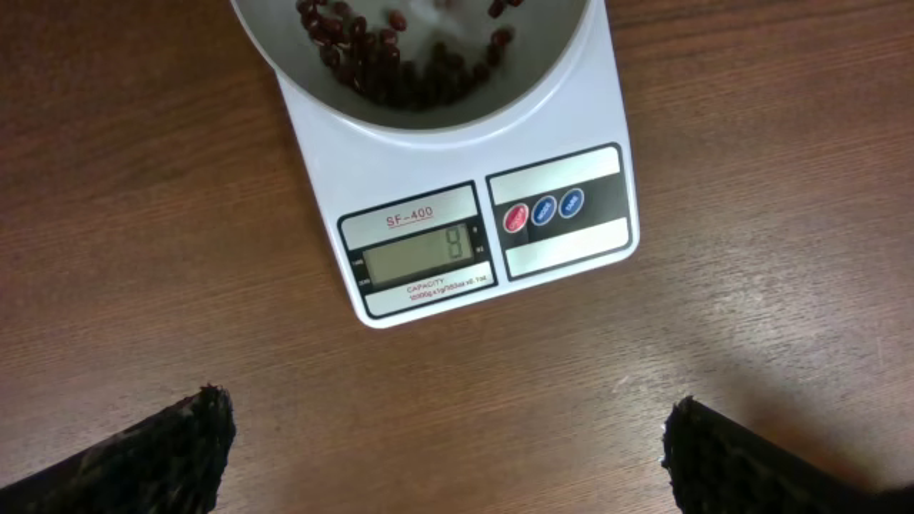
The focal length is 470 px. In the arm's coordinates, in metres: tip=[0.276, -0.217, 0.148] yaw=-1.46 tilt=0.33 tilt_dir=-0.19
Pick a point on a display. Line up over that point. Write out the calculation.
Display: at (439, 249)
Spot straight below the gripper: (428, 285)
Offset right in the picture ≈ 0.005 m
Offset up in the picture ≈ 0.019 m
Picture right, in the arm's axes = (cos(yaw), sin(yaw)) = (cos(-1.46), sin(-1.46)) = (0.111, -0.994)
Picture up, in the arm's axes = (-sin(yaw), cos(yaw)) = (0.994, 0.111)
Move = offset right * picture right + offset up * picture up = 0.005 * (0.111, -0.994) + 0.019 * (0.994, 0.111) = (0.019, -0.003) m
Target = tip + move = (0.276, -0.217) + (0.019, -0.003) = (0.295, -0.220) m
Length of the move = sqrt(0.019^2 + (-0.003)^2) = 0.019 m
Lined up before the move (within 0.02 m)? 0.019 < 0.02, so yes
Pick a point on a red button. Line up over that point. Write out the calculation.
Red button: at (519, 213)
Spot straight below the gripper: (428, 285)
Offset right in the picture ≈ 0.044 m
Offset up in the picture ≈ 0.036 m
Picture right, in the arm's axes = (cos(yaw), sin(yaw)) = (cos(-1.46), sin(-1.46)) = (0.111, -0.994)
Picture up, in the arm's axes = (-sin(yaw), cos(yaw)) = (0.994, 0.111)
Move = offset right * picture right + offset up * picture up = 0.044 * (0.111, -0.994) + 0.036 * (0.994, 0.111) = (0.041, -0.040) m
Target = tip + move = (0.276, -0.217) + (0.041, -0.040) = (0.317, -0.257) m
Length of the move = sqrt(0.041^2 + (-0.040)^2) = 0.057 m
Lined up before the move (within 0.02 m)? 0.057 >= 0.02, so no
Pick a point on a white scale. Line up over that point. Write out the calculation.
White scale: at (477, 214)
Spot straight below the gripper: (428, 285)
Offset right in the picture ≈ 0.024 m
Offset up in the picture ≈ 0.036 m
Picture right, in the arm's axes = (cos(yaw), sin(yaw)) = (cos(-1.46), sin(-1.46)) = (0.111, -0.994)
Picture up, in the arm's axes = (-sin(yaw), cos(yaw)) = (0.994, 0.111)
Move = offset right * picture right + offset up * picture up = 0.024 * (0.111, -0.994) + 0.036 * (0.994, 0.111) = (0.038, -0.020) m
Target = tip + move = (0.276, -0.217) + (0.038, -0.020) = (0.314, -0.237) m
Length of the move = sqrt(0.038^2 + (-0.020)^2) = 0.043 m
Lined up before the move (within 0.02 m)? 0.043 >= 0.02, so no
